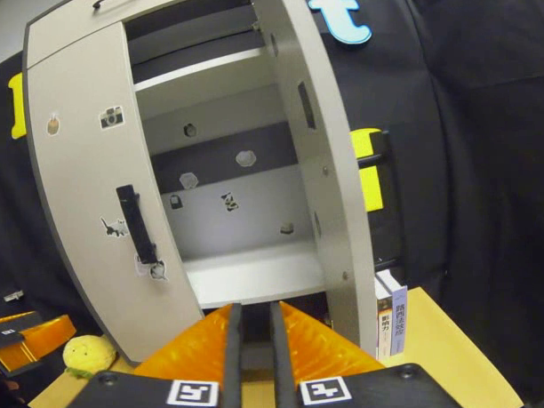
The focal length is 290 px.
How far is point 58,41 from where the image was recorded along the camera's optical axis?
0.32m

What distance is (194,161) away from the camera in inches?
26.92

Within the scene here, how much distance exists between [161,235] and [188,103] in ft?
1.27

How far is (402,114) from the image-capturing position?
2.476 ft

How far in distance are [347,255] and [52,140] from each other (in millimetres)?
475

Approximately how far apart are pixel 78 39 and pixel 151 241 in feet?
1.40

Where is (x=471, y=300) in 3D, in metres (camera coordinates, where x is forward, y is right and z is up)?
(0.787, 0.725, -0.413)

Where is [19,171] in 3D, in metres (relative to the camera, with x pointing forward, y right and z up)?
(0.647, -0.819, 0.096)

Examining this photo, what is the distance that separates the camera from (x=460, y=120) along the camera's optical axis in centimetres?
71.7

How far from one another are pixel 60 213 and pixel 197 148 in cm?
38.4

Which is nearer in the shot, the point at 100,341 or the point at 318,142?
the point at 318,142

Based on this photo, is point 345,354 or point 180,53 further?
point 180,53

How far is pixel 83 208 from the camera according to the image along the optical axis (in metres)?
0.40

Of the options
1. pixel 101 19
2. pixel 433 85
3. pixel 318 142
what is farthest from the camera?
pixel 433 85

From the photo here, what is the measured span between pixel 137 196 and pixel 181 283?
179mm

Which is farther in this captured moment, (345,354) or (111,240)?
(111,240)

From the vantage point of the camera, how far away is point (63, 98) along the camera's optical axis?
35.0cm

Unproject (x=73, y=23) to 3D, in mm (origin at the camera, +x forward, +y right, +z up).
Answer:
(315, -356, 362)

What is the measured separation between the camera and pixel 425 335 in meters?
0.55

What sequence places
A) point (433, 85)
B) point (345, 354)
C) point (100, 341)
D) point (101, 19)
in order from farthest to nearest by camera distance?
point (433, 85), point (100, 341), point (101, 19), point (345, 354)

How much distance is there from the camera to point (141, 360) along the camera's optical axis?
49.8 centimetres

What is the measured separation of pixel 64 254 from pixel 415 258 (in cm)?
96.3

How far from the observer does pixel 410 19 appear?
0.68 meters
